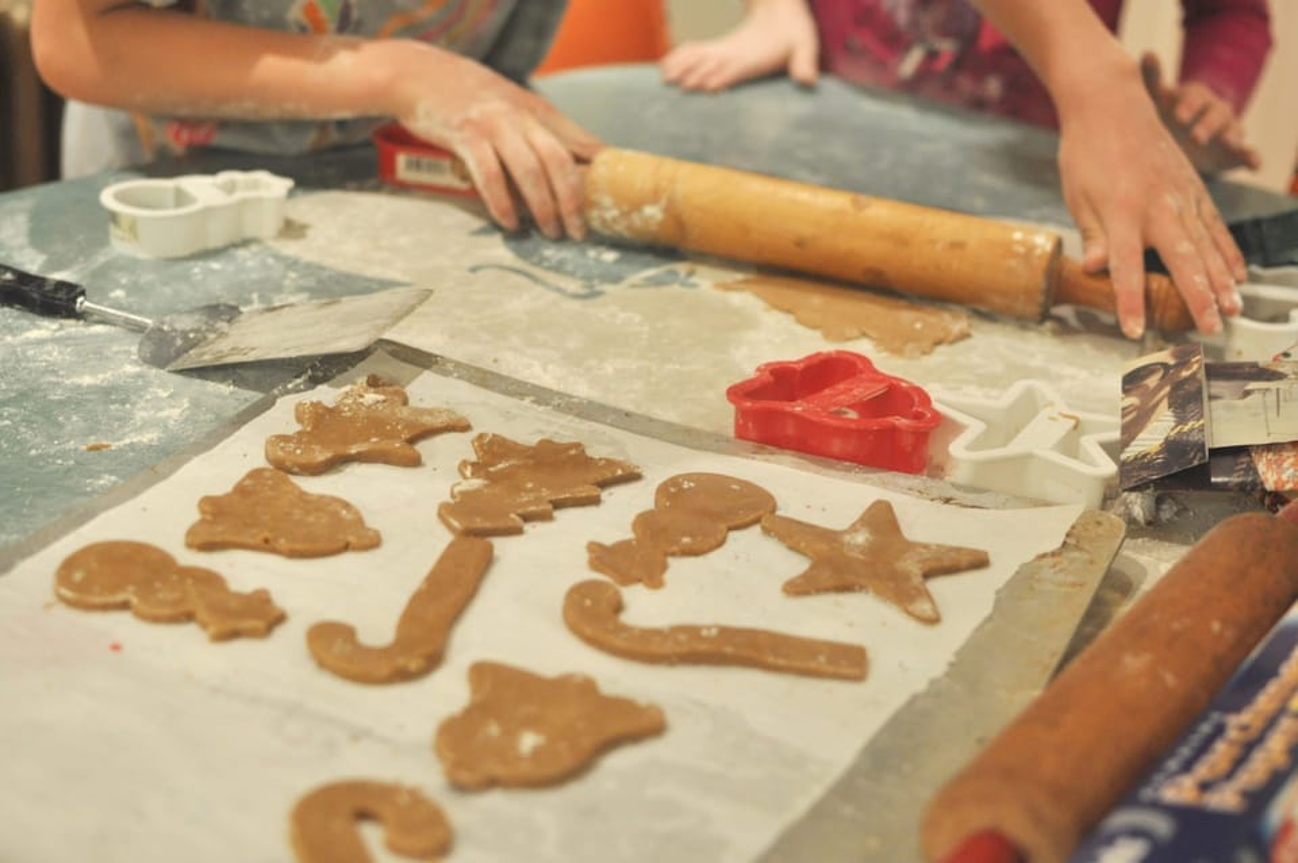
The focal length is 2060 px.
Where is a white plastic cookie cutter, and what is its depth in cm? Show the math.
Pixel: (195, 211)
Edges: (110, 222), (287, 198)
Size in pixels = √((287 - 110)² + (222 - 198)²) = 179 px
True size ≈ 8.6 cm
Depth = focal length × true size / size in pixels = 2060 × 8.6 / 179 = 99.0 cm
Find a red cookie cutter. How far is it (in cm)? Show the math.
Pixel: (837, 410)
Edges: (726, 391), (934, 426)
Size in pixels = √((934 - 726)² + (426 - 391)²) = 211 px
True size ≈ 8.6 cm
Depth = focal length × true size / size in pixels = 2060 × 8.6 / 211 = 84.0 cm
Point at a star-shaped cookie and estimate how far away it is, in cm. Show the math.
Pixel: (872, 560)
Edges: (761, 528), (983, 566)
Size in pixels = √((983 - 761)² + (566 - 528)²) = 225 px
True size ≈ 8.1 cm
Depth = focal length × true size / size in pixels = 2060 × 8.1 / 225 = 74.2 cm
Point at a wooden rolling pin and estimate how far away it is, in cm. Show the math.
Pixel: (851, 240)
Edges: (586, 185), (1186, 310)
Size in pixels = √((1186 - 586)² + (310 - 185)²) = 613 px
True size ≈ 29.2 cm
Depth = focal length × true size / size in pixels = 2060 × 29.2 / 613 = 98.1 cm
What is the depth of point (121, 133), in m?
1.137
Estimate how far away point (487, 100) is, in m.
1.030
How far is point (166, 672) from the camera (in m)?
0.675
